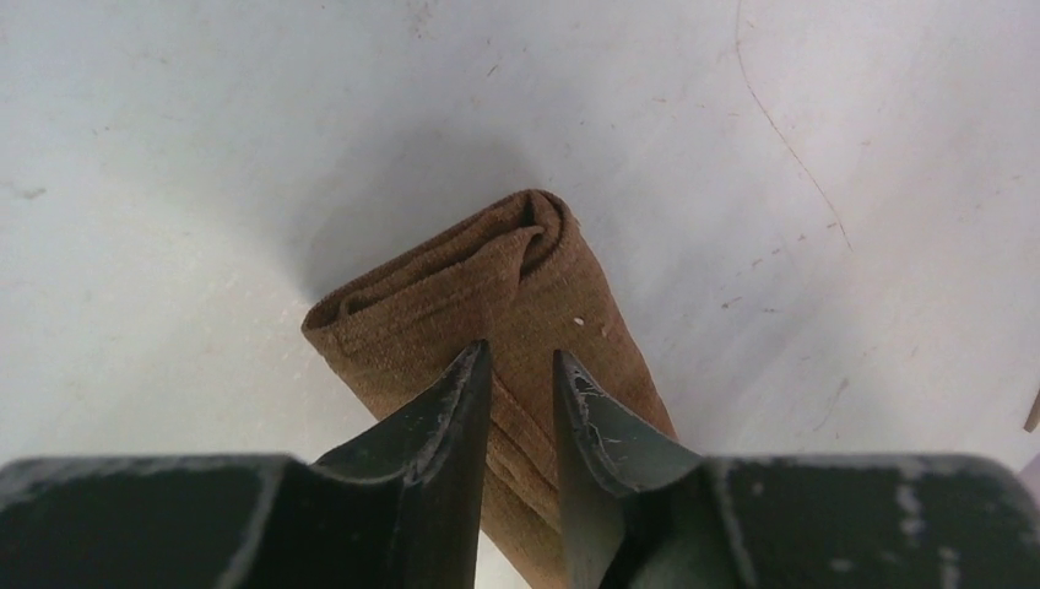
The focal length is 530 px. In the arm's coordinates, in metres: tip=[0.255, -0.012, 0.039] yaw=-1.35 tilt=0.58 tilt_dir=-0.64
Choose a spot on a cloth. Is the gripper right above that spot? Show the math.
Cloth: pixel (499, 282)
Where the gripper would land: (499, 338)
Error right in the picture ≈ 0.000 m
Error up in the picture ≈ 0.019 m
Picture right, in the arm's axes = (cos(yaw), sin(yaw)) = (cos(-1.35), sin(-1.35)) = (0.219, -0.976)
Picture up, in the arm's axes = (-sin(yaw), cos(yaw)) = (0.976, 0.219)
Move = error right · picture right + error up · picture up = 0.000 · (0.219, -0.976) + 0.019 · (0.976, 0.219) = (0.019, 0.004) m
Target = tip + move = (0.255, -0.012) + (0.019, 0.004) = (0.274, -0.008) m
Distance to move = √(0.019² + 0.004²) = 0.019 m
Lined up (within 0.02 m)? 0.019 < 0.02, so yes
